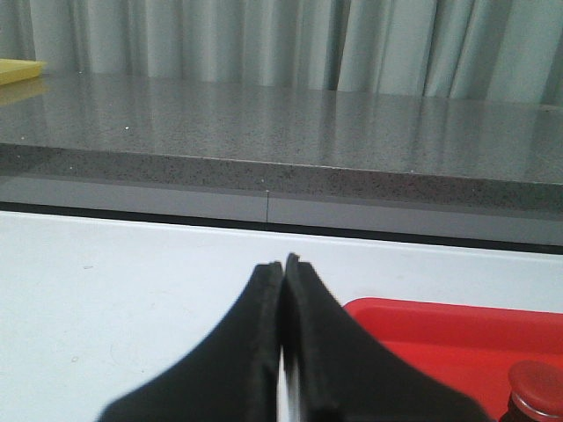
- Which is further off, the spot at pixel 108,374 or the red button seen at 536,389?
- the spot at pixel 108,374
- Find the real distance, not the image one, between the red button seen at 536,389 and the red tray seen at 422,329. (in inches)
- 5.7 in
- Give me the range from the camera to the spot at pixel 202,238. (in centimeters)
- 54.8 cm
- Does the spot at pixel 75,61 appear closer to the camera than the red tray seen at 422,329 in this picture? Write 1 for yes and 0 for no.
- 0
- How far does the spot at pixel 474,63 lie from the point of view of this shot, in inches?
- 42.4 in
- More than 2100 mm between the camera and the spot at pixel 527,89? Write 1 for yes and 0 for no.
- 0
